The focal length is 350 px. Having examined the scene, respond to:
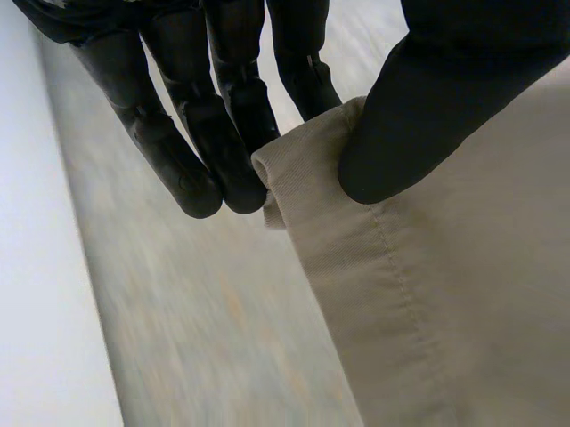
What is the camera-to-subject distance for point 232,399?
0.513 metres

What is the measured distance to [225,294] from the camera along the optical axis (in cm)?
54.7

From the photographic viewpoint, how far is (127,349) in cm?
58.1

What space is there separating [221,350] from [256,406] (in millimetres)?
93

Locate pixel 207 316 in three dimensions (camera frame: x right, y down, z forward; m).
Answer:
(-0.124, 0.157, 0.550)

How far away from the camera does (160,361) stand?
0.559 m

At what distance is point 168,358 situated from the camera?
55.6cm

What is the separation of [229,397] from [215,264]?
199 millimetres

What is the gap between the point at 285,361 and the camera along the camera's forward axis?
50.0 cm

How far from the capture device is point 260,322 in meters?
0.521

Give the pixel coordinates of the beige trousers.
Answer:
(444, 294)

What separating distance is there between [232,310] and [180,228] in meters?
0.170

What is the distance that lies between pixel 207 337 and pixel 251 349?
0.075 m

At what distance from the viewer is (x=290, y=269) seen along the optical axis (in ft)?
1.719

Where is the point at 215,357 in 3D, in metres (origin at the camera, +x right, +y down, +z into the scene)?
(-0.108, 0.216, 0.533)
